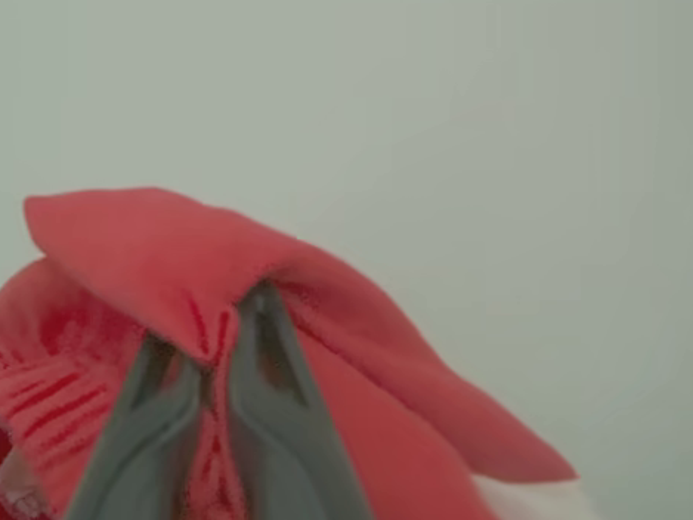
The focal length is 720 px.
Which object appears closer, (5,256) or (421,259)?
(5,256)

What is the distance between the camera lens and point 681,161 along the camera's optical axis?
519mm

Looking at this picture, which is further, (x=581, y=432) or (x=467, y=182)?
(x=581, y=432)

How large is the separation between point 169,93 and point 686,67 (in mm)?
336

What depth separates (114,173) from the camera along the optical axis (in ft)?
1.225

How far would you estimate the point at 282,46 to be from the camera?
397 millimetres

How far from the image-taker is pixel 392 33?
1.381 ft

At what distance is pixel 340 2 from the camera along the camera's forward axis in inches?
15.96

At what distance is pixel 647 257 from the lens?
1.721ft

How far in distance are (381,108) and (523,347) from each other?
0.621 feet

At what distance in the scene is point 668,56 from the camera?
498 millimetres

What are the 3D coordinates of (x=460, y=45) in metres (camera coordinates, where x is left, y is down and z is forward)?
(-0.064, -0.125, 0.438)

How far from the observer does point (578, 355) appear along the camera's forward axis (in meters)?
0.519

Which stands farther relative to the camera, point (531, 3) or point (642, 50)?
point (642, 50)

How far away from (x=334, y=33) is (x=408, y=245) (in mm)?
134

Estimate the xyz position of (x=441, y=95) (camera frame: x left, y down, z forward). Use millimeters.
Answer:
(-54, -97, 440)

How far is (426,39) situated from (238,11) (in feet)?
0.368
